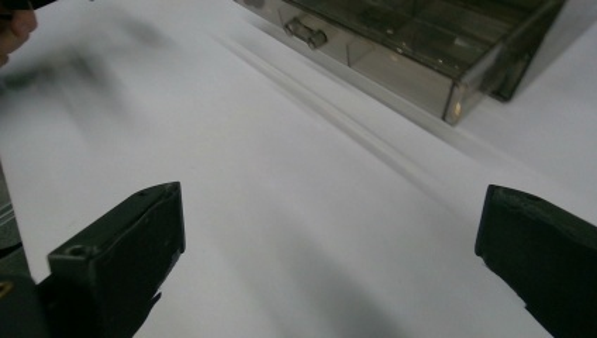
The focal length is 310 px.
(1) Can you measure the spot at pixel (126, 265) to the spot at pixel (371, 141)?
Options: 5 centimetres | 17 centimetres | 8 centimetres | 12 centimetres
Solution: 17 centimetres
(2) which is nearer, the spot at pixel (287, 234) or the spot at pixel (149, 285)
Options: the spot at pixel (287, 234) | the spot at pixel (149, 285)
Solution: the spot at pixel (149, 285)
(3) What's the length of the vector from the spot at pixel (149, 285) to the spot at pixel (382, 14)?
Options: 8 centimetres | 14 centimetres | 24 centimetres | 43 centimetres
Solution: 24 centimetres
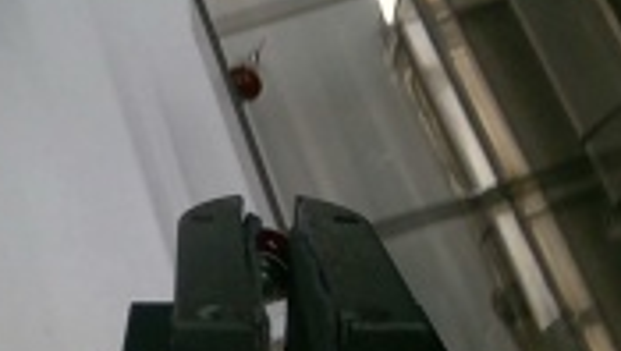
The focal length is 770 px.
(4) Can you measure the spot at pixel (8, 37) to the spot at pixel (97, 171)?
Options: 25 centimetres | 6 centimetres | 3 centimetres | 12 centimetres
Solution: 6 centimetres
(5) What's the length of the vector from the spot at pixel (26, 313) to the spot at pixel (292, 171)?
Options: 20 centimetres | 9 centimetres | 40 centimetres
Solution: 9 centimetres
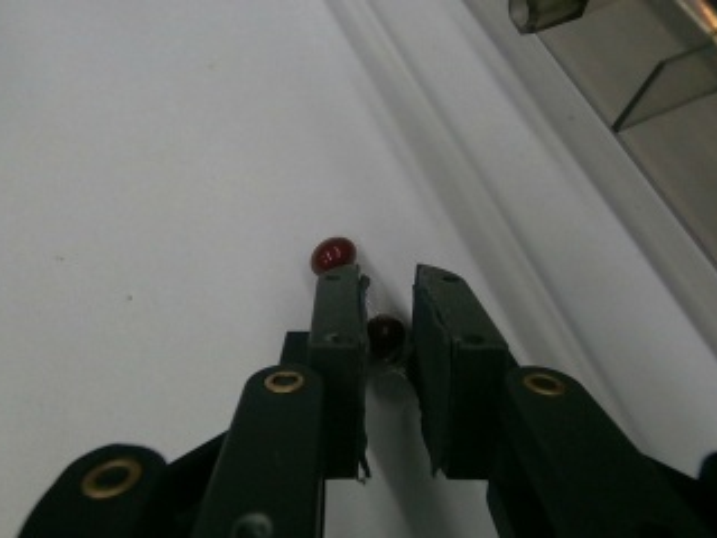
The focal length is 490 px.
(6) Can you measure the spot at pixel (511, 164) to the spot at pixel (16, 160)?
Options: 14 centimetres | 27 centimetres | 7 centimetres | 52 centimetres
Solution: 14 centimetres
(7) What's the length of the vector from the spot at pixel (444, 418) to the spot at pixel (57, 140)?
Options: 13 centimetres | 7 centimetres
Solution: 13 centimetres
